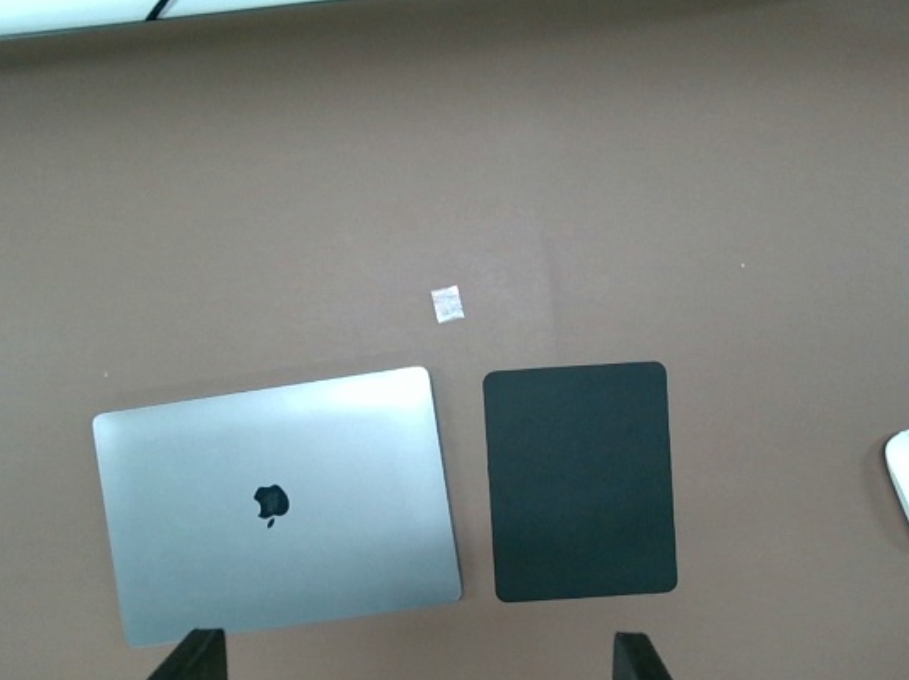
Query: Rotate the picture 90 degrees clockwise: which edge, bottom or top, is the laptop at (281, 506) now closer to?
Result: Top
Query: If something struck the laptop on its left as seen in the photo, would the laptop move toward the edge or the middle of the frame?
Result: The middle
